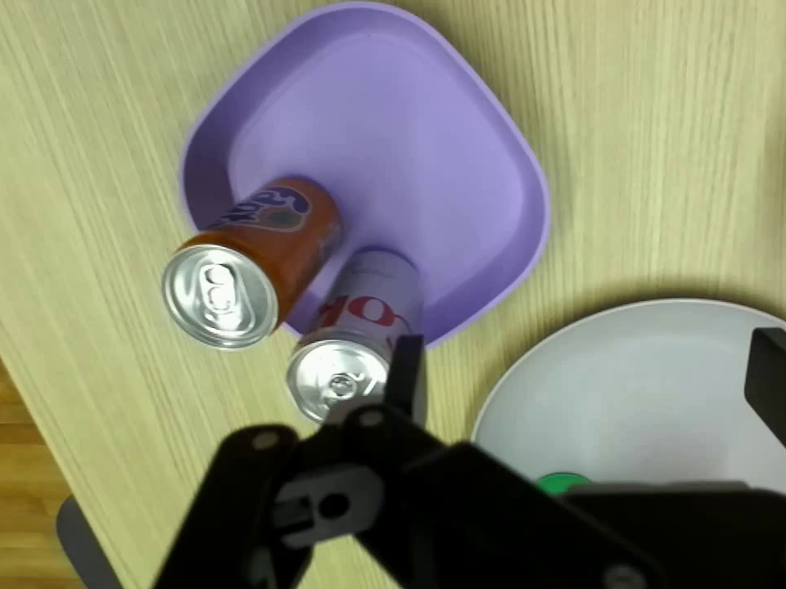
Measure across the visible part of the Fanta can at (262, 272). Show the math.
Real size ≈ 5.5 cm
Edge pixels: (220, 217), (290, 309)
Size in pixels = √((290 - 220)² + (309 - 217)²) = 116 px
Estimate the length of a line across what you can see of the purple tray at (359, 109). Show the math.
Real size ≈ 19.0 cm
Edge pixels: (251, 58), (486, 311)
Size in pixels = √((486 - 251)² + (311 - 58)²) = 345 px
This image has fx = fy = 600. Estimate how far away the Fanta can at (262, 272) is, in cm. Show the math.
Distance = focal length × real size / size in pixels = 600 × 5.5 / 116 = 28.4 cm
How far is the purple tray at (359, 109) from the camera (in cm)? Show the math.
Distance = focal length × real size / size in pixels = 600 × 19.0 / 345 = 33.0 cm
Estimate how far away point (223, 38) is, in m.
0.327
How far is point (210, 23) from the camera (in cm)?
32.4
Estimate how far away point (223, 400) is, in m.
0.432
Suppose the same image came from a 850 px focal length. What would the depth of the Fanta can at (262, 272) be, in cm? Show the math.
Distance = focal length × real size / size in pixels = 850 × 5.5 / 116 = 40.3 cm
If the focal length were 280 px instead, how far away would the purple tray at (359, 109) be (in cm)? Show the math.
Distance = focal length × real size / size in pixels = 280 × 19.0 / 345 = 15.4 cm
